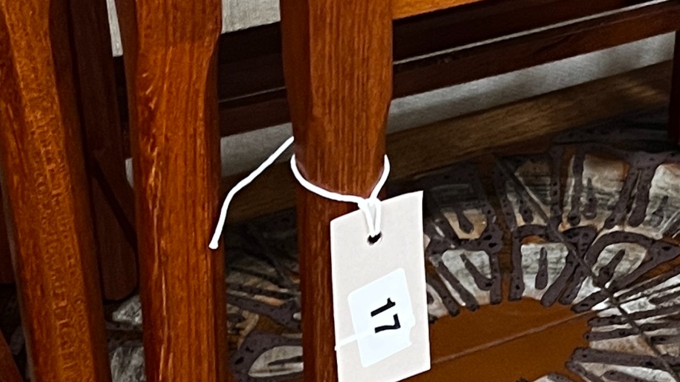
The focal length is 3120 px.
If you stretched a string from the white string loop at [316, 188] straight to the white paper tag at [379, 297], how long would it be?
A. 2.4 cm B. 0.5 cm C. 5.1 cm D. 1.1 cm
C.
